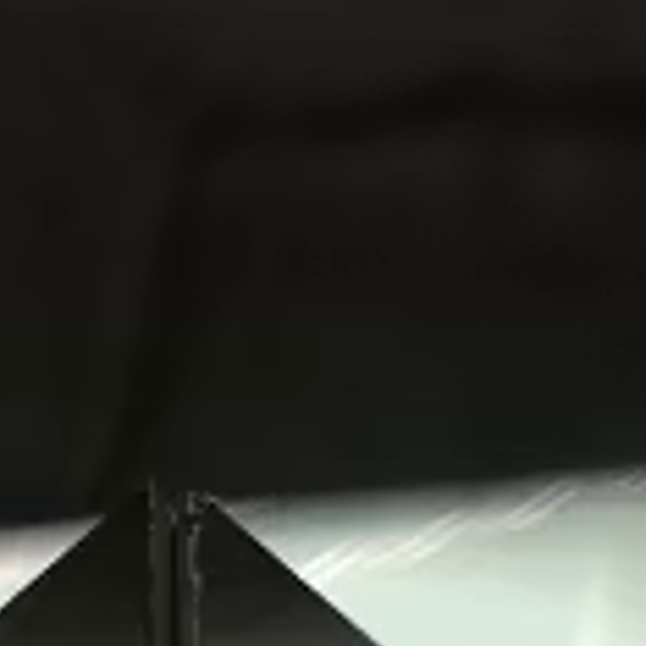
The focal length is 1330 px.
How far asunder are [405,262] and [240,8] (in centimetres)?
7.9

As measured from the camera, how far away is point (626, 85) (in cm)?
39.1

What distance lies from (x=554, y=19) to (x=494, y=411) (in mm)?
111

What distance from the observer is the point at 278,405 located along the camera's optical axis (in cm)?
33.5

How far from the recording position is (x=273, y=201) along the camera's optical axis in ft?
1.102

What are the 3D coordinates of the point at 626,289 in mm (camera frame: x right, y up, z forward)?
(86, 9, 389)

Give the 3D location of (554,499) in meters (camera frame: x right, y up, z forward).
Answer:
(0.064, -0.049, 0.375)

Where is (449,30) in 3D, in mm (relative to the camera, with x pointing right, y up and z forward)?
(34, 79, 363)

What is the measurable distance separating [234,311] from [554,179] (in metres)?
0.105

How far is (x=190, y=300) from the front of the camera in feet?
1.063

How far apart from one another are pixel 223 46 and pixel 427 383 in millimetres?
103

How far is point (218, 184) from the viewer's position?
1.078 feet

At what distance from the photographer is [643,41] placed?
1.294ft

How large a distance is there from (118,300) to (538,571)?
0.142m

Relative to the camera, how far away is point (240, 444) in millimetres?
329

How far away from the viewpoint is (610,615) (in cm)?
38.3

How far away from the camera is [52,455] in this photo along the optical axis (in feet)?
1.004

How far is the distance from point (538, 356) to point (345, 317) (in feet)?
0.202
